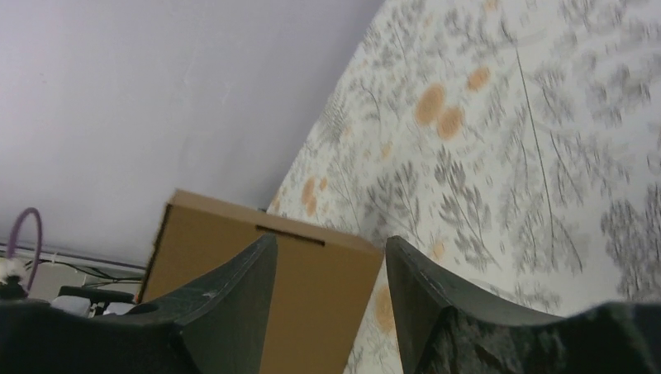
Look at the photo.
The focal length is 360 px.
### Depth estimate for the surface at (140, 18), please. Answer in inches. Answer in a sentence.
The surface at (140, 18) has a depth from the camera of 20.1 inches.

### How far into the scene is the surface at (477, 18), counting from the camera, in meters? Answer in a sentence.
From the lens, the surface at (477, 18) is about 0.300 meters away.

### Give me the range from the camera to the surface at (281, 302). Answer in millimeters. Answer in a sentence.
From where the picture was taken, the surface at (281, 302) is about 287 millimeters away.

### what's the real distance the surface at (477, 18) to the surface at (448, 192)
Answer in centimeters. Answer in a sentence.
As the crow flies, the surface at (477, 18) to the surface at (448, 192) is 15.2 centimeters.

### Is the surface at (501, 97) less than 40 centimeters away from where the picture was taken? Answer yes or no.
Yes

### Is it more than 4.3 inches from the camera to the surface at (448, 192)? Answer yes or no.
Yes

